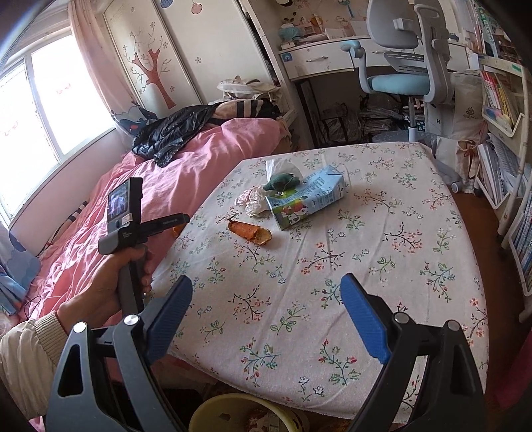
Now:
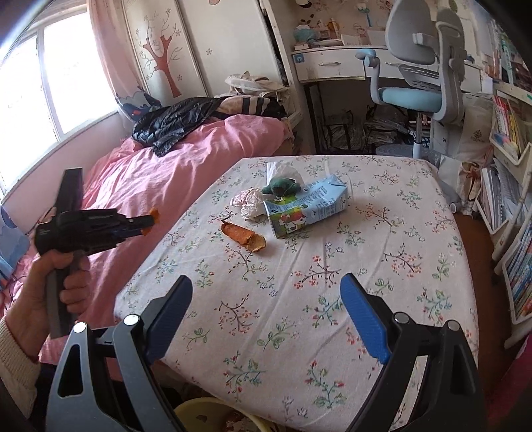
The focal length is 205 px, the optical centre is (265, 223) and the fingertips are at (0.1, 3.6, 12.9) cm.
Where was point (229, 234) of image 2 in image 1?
[236, 231]
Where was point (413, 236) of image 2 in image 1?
[411, 214]
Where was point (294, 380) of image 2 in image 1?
[308, 360]
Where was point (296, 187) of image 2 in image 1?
[295, 181]
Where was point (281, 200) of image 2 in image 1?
[282, 194]
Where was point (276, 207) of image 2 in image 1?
[278, 201]
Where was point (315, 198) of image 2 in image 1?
[313, 189]
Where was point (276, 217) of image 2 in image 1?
[278, 210]
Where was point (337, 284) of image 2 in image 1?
[342, 266]
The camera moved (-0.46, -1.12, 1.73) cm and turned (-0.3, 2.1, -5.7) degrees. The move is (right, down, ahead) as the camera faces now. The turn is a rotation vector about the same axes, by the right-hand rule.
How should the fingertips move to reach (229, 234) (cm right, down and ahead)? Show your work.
Same point in image 1: (236, 231)
Lens distortion: small
With the camera's turn undone = (236, 231) rotated by (0.3, -2.1, 5.7) degrees = (228, 227)
Parallax in y = 227 - 234 = -7 px, too small to triangulate
Depth ~ 32.8 cm
Right of the camera ~ -5.9 cm
Down from the camera ~ 1.7 cm
From the fingertips = (right, down, depth) - fingertips = (-5.9, 1.7, 32.8) - (0.1, 3.6, 12.9) = (-6.0, -1.9, 19.9) cm
Is that point where the fingertips would close? no
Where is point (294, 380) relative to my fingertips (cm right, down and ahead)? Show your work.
Same point in image 1: (308, 360)
Lens distortion: too large to triangulate
Depth ~ 14.9 cm
Right of the camera ~ 2.7 cm
Down from the camera ~ 14.7 cm
From the fingertips = (right, down, depth) - fingertips = (2.7, 14.7, 14.9) - (0.1, 3.6, 12.9) = (2.6, 11.1, 2.0) cm
Is that point where the fingertips would close? no
